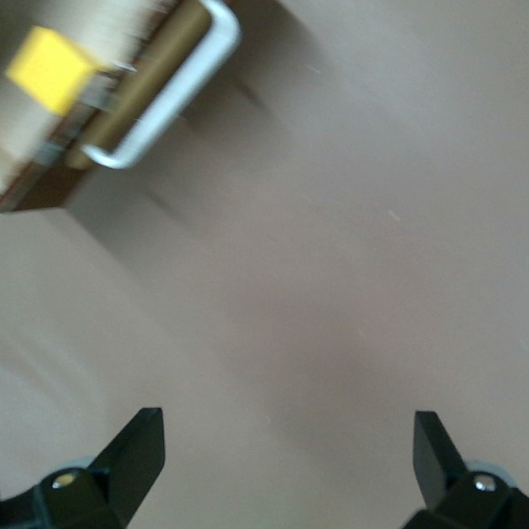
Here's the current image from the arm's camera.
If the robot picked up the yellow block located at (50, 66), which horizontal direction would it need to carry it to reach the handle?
right

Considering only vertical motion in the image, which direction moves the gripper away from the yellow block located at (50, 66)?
down

